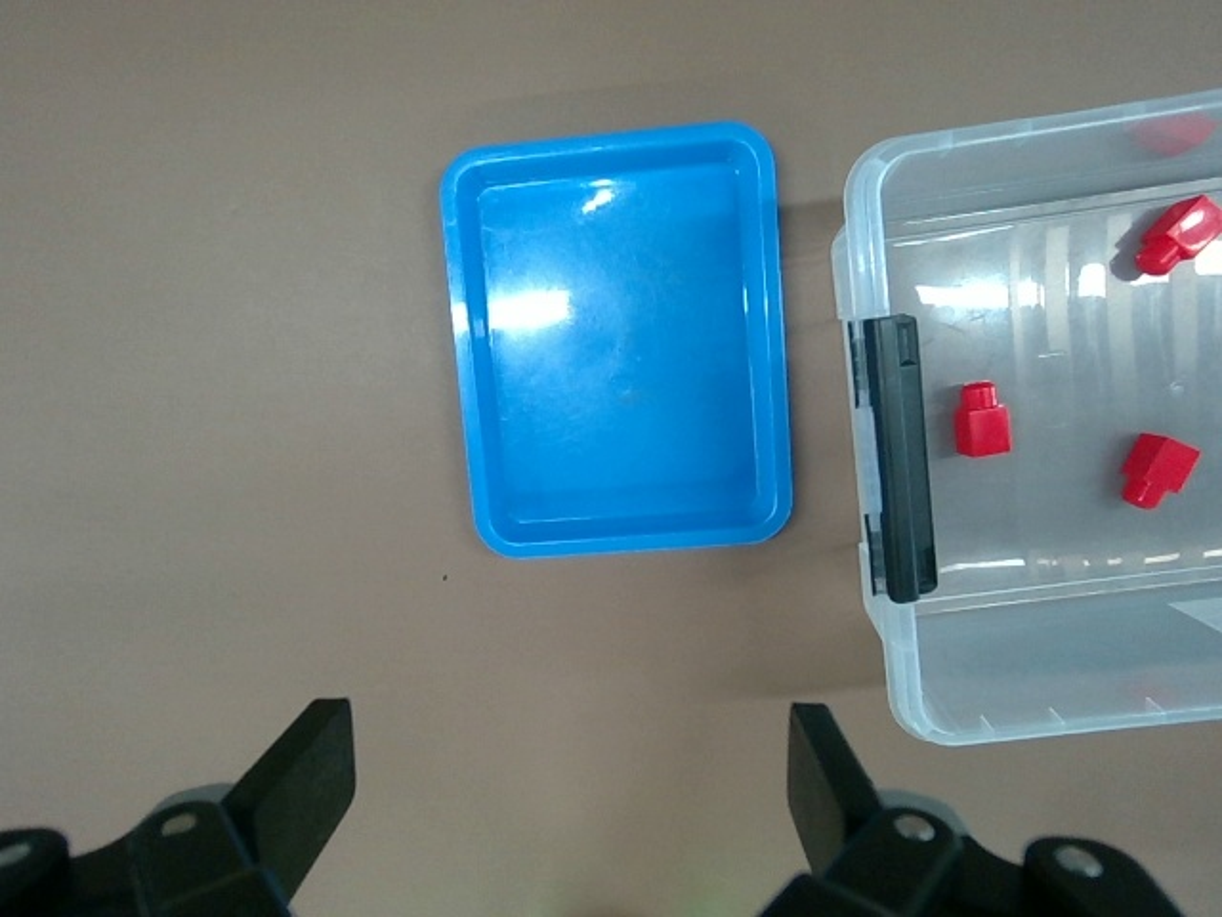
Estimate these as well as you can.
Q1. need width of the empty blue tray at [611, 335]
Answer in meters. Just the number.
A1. 0.267

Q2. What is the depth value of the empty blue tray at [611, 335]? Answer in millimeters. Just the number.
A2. 618

